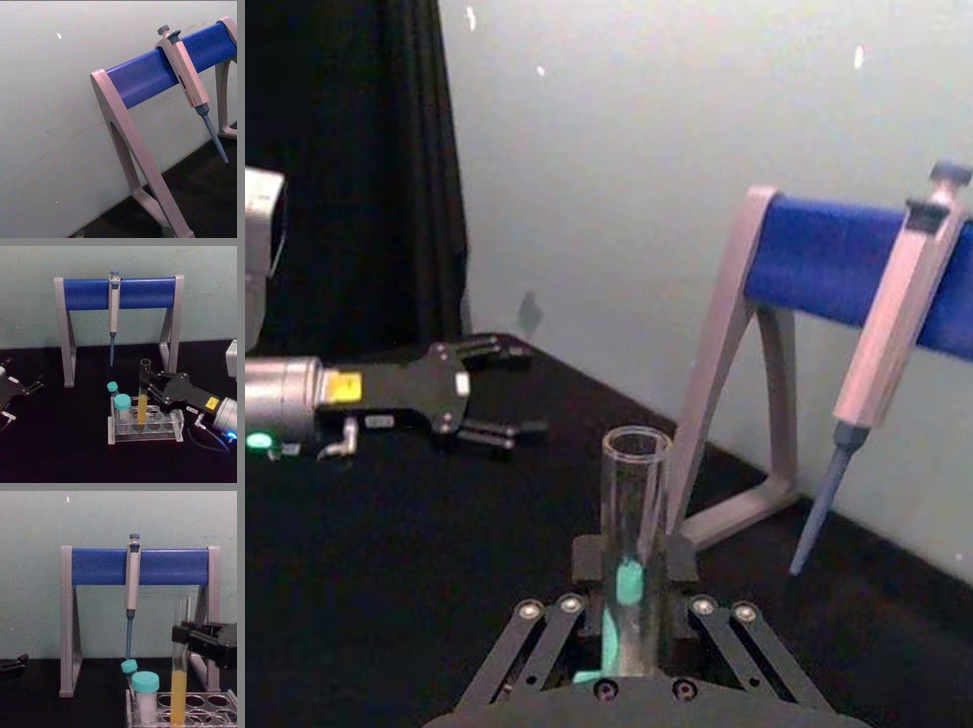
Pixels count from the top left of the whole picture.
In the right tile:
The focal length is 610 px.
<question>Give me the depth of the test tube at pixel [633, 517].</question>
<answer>Approximately 13.8 cm.</answer>
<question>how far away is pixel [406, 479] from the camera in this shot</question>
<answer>55.2 cm or so.</answer>
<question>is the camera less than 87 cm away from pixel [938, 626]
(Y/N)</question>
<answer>Y.</answer>
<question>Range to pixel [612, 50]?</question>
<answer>That's 63.8 cm.</answer>
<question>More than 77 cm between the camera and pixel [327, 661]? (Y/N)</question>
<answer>N.</answer>
